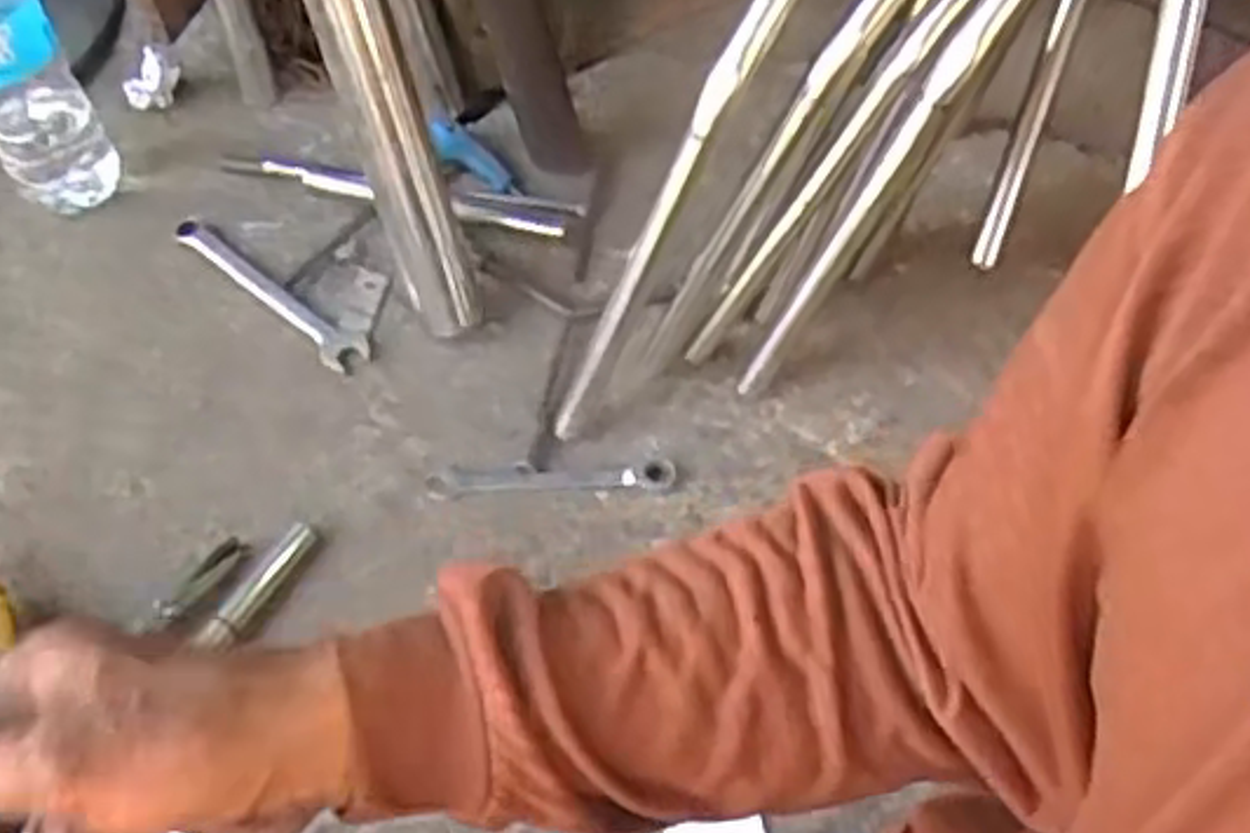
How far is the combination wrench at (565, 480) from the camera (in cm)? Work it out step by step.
Edge pixels: (426, 481), (680, 475)
Real span parallel to the image plane ≈ 17.0 cm
Span in pixels = √((680 − 426)² + (481 − 475)²) = 254 px
Focal length ≈ 1320 px
Depth = focal length × real span / span in pixels = 1320 × 17.0 / 254 = 88.3 cm
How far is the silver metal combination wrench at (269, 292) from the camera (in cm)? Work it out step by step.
Edge pixels: (174, 235), (386, 298)
Real span parallel to the image plane ≈ 16.4 cm
Span in pixels = √((386 − 174)² + (298 − 235)²) = 221 px
Depth = focal length × real span / span in pixels = 1320 × 16.4 / 221 = 98.0 cm
